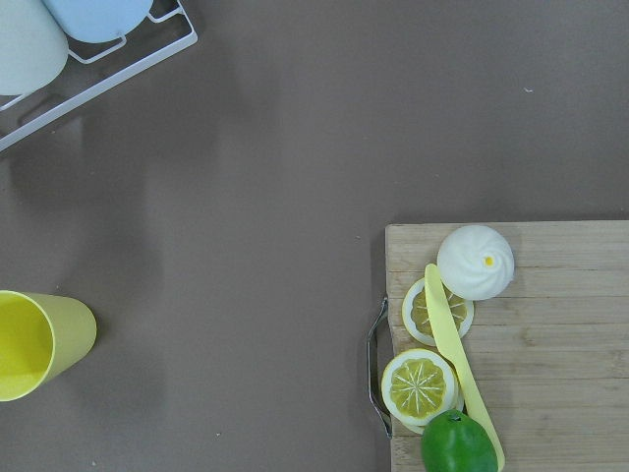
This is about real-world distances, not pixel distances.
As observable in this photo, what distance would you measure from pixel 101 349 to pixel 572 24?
1.669 ft

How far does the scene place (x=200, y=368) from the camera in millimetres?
392

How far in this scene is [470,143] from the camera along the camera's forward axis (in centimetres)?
40.5

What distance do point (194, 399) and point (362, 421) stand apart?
14.4 cm

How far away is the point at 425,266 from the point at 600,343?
0.514ft

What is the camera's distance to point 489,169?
1.323 feet

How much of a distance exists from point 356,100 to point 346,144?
1.59 inches

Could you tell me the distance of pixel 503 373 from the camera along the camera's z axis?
14.75 inches

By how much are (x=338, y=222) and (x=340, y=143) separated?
7.1 centimetres

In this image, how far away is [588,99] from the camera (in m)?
0.41

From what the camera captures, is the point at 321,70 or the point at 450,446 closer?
the point at 450,446

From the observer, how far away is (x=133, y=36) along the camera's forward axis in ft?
1.36

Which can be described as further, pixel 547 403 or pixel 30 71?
pixel 547 403

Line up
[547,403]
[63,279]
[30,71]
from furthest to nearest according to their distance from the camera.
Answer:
1. [63,279]
2. [547,403]
3. [30,71]

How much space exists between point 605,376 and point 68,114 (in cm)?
51.4

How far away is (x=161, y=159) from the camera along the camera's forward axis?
0.41 m

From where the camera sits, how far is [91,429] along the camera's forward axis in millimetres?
389

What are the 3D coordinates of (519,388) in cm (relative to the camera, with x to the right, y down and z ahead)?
(16.7, 12.3, 37.4)

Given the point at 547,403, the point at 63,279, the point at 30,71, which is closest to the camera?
the point at 30,71

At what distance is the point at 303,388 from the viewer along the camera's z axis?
0.39 metres

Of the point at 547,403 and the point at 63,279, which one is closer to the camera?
the point at 547,403

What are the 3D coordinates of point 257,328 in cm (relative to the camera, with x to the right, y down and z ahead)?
(-5.0, 7.8, 39.4)

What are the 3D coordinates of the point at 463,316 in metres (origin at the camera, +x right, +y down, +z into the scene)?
(0.121, 0.063, 0.373)
